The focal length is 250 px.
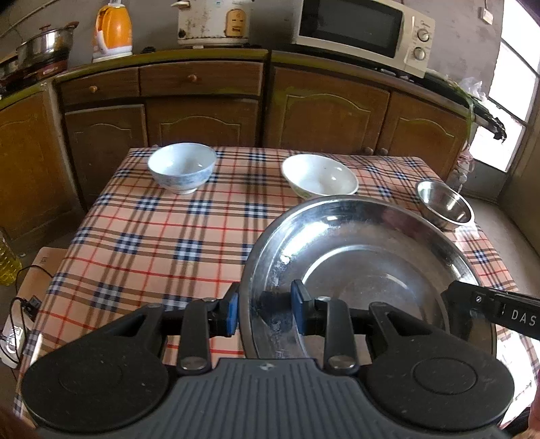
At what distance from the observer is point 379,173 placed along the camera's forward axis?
60.9cm

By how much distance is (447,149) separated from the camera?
0.738 m

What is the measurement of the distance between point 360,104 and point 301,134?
8.40 inches

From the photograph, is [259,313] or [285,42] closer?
[259,313]

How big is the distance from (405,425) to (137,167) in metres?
0.605

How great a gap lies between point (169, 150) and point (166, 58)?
368mm

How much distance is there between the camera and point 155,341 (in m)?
0.074

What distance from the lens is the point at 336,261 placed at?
191mm

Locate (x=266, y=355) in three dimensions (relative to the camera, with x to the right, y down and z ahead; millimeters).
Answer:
(-1, 65, 120)

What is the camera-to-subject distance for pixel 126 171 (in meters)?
0.492

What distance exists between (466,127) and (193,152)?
0.902 m

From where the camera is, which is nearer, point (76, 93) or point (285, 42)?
point (76, 93)

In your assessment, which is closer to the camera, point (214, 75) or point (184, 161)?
point (184, 161)

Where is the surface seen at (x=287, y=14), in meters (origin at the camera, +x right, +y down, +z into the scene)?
(0.081, -0.958, 0.811)

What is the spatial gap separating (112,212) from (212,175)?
8.74 inches

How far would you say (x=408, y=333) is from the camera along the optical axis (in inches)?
2.97

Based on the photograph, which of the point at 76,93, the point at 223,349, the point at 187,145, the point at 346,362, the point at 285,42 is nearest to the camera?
the point at 346,362

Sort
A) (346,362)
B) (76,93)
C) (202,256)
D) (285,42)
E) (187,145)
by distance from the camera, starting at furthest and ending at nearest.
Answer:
(285,42), (76,93), (187,145), (202,256), (346,362)

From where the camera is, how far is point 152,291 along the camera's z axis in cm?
30.3

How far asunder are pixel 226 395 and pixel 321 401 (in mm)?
22

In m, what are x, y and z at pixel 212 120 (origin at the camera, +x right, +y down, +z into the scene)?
(-0.174, -0.341, 0.718)

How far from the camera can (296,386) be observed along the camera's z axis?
0.051 metres

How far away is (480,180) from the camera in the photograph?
1533mm
